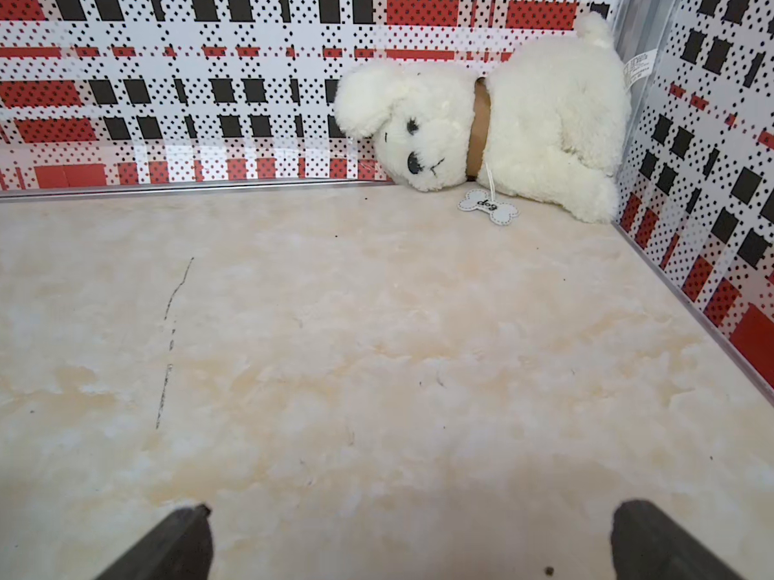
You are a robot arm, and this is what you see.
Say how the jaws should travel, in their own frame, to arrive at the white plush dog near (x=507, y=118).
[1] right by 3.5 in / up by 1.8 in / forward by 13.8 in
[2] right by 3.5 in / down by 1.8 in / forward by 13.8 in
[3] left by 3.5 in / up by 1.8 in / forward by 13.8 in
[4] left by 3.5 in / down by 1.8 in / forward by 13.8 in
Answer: [1]
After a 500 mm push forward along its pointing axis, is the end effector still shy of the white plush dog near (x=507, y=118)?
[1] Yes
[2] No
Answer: [2]
